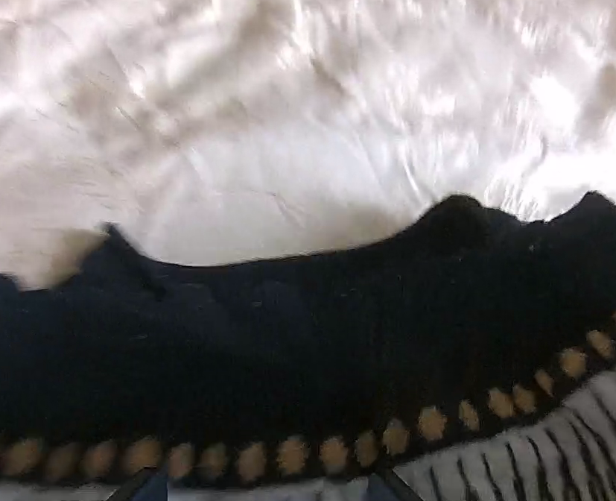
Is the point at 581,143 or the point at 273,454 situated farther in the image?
the point at 581,143

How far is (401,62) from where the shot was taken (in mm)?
370

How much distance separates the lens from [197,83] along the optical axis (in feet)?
1.073

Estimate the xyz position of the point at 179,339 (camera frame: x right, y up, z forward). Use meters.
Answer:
(-0.047, -0.032, 0.198)

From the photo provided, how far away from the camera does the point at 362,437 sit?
0.189m

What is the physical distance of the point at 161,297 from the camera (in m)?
0.216

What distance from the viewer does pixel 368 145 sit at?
30.7 cm

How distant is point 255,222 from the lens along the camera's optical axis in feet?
0.859

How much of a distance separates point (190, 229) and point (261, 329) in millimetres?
69

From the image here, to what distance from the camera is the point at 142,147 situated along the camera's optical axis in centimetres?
28.3

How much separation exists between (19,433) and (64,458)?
0.019 metres

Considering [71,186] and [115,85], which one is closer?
[71,186]

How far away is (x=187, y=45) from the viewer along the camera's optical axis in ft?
1.170

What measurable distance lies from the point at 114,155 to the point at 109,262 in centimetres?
8.1

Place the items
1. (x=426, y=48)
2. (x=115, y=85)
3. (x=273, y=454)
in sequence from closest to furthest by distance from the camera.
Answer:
(x=273, y=454), (x=115, y=85), (x=426, y=48)

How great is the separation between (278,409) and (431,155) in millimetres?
183

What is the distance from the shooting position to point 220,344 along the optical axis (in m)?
0.200

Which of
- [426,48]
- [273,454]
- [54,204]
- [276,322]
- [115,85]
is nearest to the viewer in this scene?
[273,454]

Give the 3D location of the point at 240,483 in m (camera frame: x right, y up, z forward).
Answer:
(-0.022, -0.078, 0.174)

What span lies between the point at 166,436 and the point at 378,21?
0.353m

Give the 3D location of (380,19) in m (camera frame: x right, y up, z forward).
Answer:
(0.059, 0.187, 0.414)

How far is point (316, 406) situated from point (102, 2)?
0.362 meters
